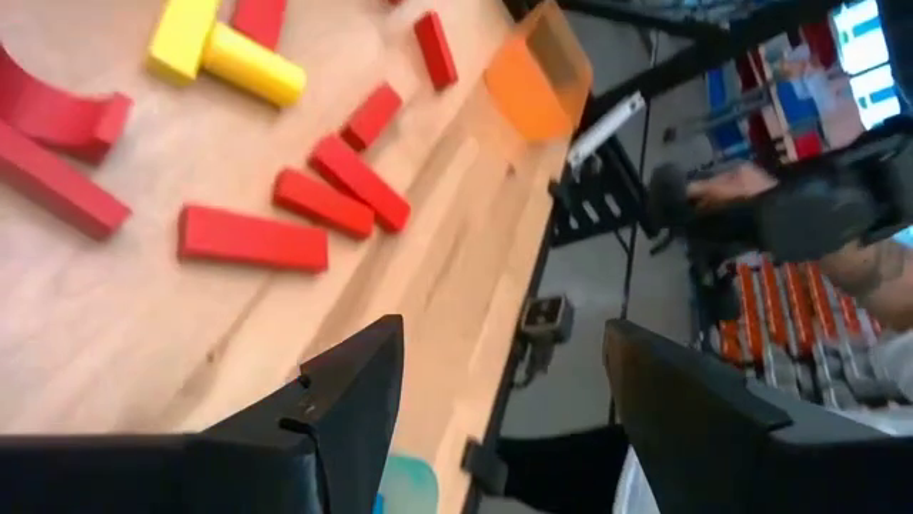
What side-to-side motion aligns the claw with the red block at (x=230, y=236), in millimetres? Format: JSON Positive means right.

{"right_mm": -146}

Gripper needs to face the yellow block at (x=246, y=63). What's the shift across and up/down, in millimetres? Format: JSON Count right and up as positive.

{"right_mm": -149, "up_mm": 74}

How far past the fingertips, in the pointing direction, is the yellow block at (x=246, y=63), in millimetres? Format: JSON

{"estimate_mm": 225}

